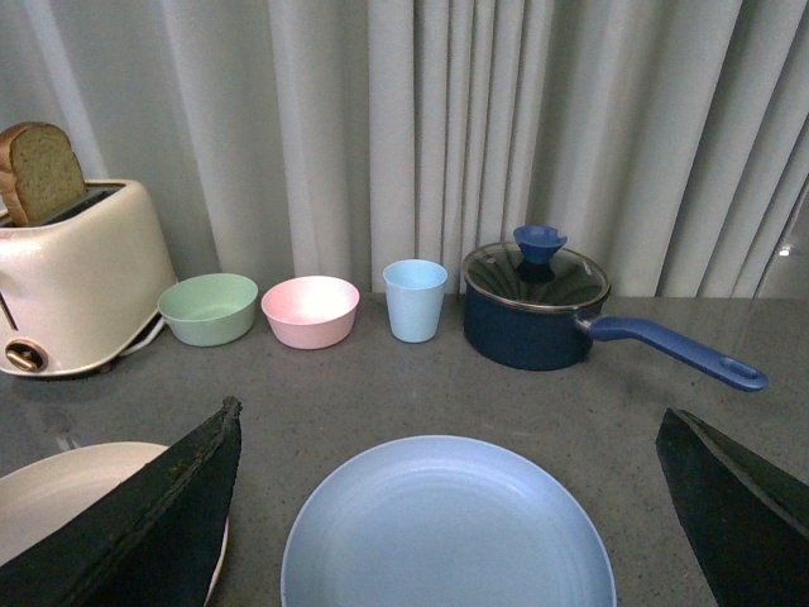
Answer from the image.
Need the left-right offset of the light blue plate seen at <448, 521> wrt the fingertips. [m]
right by 0.025 metres
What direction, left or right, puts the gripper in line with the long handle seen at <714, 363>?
right
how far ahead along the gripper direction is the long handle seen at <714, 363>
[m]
0.271 metres
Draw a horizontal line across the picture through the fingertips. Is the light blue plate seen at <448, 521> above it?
no
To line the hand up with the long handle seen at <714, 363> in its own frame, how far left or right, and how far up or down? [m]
right by 0.255 metres, down by 0.183 metres
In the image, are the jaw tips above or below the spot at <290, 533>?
above
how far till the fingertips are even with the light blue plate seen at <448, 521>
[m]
0.180 metres
